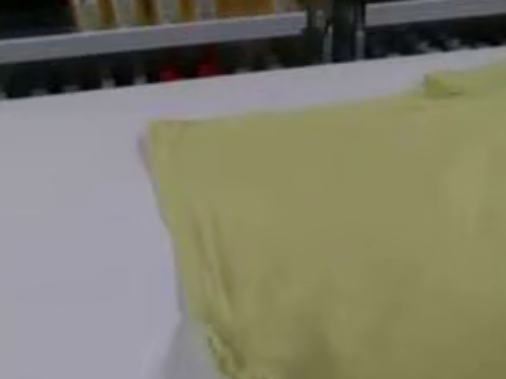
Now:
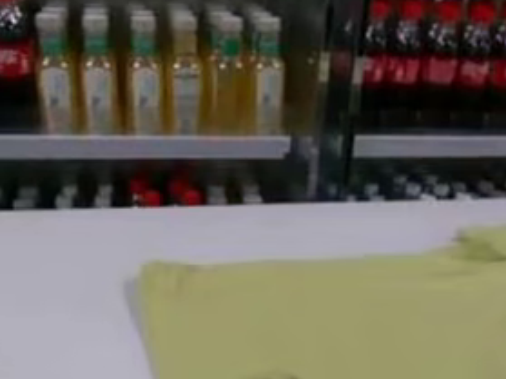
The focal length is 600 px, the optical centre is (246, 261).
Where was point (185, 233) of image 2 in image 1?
[192, 100]
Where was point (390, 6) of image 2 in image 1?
out of view
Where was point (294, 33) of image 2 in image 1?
out of view
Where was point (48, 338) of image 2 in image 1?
[84, 182]
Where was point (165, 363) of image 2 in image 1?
[170, 192]
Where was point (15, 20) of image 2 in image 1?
out of view
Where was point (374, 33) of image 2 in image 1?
out of view
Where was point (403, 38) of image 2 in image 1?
out of view
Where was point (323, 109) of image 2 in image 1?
out of view
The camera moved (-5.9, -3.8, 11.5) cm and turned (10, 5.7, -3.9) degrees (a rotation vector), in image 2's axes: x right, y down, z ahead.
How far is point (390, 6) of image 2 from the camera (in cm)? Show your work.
Match in image 1: out of view, so can't triangulate
Estimated depth ~ 108.3 cm
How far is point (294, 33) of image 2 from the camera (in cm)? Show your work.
Match in image 1: out of view, so can't triangulate
Estimated depth ~ 103.1 cm
